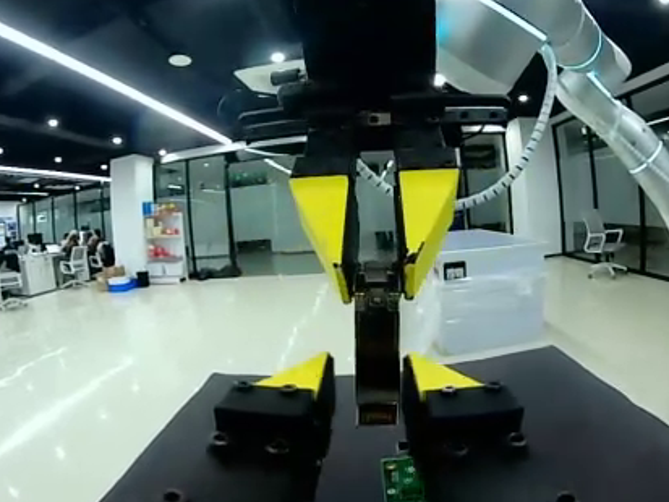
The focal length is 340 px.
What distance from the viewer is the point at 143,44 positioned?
92.65 inches

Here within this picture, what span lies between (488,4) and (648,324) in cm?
309.7

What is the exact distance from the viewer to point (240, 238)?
5.692 metres

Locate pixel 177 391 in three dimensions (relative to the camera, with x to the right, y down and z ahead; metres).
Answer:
(-1.077, 0.945, 1.993)

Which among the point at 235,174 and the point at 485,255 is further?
the point at 235,174

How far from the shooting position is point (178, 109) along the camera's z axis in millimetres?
3749

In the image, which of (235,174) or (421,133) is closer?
(421,133)

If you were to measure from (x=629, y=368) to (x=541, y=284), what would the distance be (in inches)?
35.65

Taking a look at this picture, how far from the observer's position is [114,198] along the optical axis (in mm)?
5187

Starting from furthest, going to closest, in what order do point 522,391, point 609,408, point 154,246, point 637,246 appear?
1. point 154,246
2. point 637,246
3. point 522,391
4. point 609,408

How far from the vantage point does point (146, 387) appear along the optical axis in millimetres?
1999

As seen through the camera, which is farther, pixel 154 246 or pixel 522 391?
pixel 154 246

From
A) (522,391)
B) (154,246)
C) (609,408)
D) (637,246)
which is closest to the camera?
(609,408)

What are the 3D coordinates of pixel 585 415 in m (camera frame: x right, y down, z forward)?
(0.331, 0.237, 0.333)

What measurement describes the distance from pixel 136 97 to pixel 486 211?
16.794 ft

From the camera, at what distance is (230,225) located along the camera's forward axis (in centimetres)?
570.1

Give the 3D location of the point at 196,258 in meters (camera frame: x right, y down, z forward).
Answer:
(-2.459, 0.156, 5.743)

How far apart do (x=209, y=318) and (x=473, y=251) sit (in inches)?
111.09

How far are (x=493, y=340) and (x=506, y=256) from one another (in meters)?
0.598

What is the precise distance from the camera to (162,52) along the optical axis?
258.9 centimetres

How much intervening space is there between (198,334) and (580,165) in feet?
18.128

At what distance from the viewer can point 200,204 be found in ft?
18.766

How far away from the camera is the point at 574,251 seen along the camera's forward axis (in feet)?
14.720
